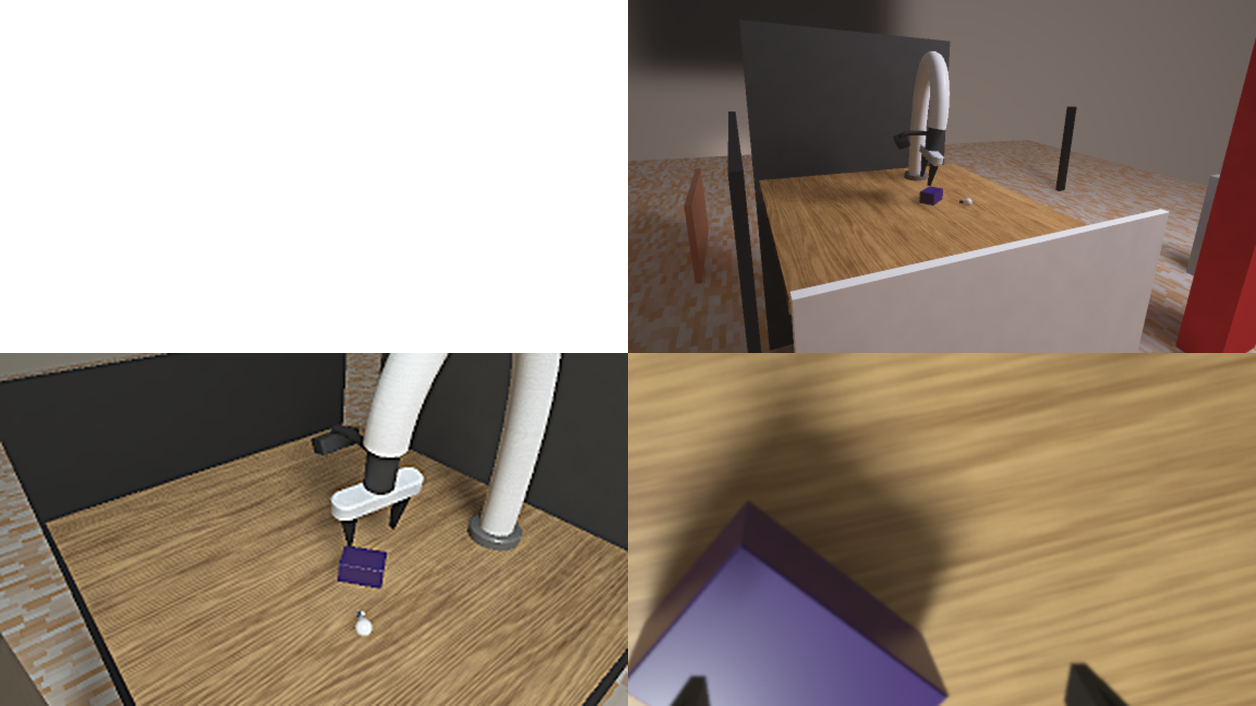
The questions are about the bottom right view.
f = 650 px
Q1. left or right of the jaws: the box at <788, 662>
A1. Left, I think.

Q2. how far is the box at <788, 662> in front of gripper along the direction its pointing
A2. It's 21 millimeters.

